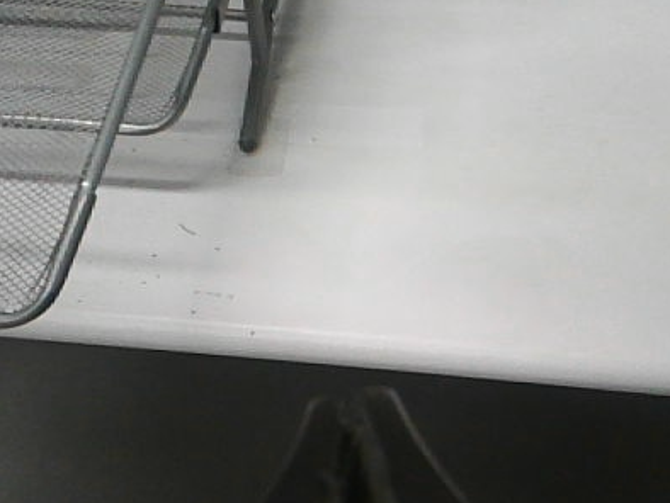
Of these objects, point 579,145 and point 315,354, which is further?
point 579,145

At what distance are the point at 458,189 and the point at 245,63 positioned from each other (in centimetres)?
15.4

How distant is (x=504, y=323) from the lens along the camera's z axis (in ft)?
1.311

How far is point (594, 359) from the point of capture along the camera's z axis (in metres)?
0.388

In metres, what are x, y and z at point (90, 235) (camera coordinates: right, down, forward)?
(-0.128, -0.009, 0.442)

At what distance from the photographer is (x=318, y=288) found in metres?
0.417

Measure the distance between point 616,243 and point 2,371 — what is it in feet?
3.322

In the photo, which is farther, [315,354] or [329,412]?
[315,354]

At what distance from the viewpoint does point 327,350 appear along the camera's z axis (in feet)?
1.316

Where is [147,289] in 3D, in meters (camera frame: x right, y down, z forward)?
(-0.094, 0.019, 0.422)

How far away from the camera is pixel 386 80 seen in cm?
48.6

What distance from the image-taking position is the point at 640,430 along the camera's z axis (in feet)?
3.475

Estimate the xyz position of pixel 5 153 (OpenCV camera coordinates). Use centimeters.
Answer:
(-18.5, -5.5, 47.4)

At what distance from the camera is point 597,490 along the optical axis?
1025 millimetres

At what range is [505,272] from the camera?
41.4 centimetres

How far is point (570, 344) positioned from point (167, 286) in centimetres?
19.8

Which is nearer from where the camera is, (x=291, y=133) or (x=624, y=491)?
(x=291, y=133)

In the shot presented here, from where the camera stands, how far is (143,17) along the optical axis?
0.352 m

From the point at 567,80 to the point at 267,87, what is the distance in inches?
6.80

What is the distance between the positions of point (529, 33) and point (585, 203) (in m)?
0.127

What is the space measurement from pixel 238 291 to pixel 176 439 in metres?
0.762

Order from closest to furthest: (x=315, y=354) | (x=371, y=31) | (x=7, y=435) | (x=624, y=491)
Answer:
(x=315, y=354) → (x=371, y=31) → (x=624, y=491) → (x=7, y=435)

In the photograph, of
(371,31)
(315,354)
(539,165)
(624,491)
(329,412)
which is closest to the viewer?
(329,412)
